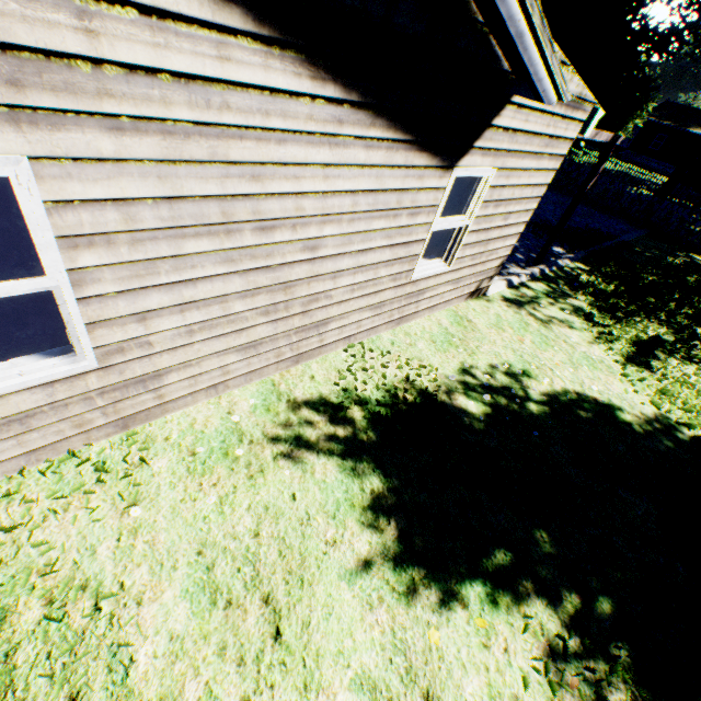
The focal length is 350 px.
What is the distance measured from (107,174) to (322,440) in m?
3.05

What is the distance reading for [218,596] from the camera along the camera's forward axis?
2.75 metres

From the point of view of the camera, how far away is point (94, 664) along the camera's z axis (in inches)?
92.0

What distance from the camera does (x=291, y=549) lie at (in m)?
3.11

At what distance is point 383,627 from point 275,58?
4.28 meters

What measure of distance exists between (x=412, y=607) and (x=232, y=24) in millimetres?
4397

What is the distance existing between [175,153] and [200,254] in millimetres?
760

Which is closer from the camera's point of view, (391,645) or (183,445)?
(391,645)

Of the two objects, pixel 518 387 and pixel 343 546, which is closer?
pixel 343 546

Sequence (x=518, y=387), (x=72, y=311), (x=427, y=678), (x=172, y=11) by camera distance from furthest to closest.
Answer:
(x=518, y=387) → (x=427, y=678) → (x=72, y=311) → (x=172, y=11)

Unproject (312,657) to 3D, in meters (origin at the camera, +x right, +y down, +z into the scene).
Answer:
(-0.28, 2.29, 2.61)

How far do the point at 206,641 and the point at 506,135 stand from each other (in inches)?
239

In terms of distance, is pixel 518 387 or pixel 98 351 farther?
pixel 518 387

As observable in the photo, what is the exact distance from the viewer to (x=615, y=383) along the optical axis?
20.5 feet

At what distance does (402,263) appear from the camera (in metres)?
4.85

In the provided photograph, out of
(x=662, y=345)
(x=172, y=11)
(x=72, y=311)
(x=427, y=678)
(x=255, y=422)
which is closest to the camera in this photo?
(x=172, y=11)

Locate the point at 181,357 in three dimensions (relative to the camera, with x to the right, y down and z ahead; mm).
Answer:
(-1646, 69, 3408)

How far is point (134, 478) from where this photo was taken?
3250 millimetres

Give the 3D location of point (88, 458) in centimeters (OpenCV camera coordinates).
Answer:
(-241, 99, 322)

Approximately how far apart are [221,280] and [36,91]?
1604mm

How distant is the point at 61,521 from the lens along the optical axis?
113 inches

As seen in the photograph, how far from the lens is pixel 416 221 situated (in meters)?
4.45

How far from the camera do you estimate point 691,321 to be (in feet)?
30.5
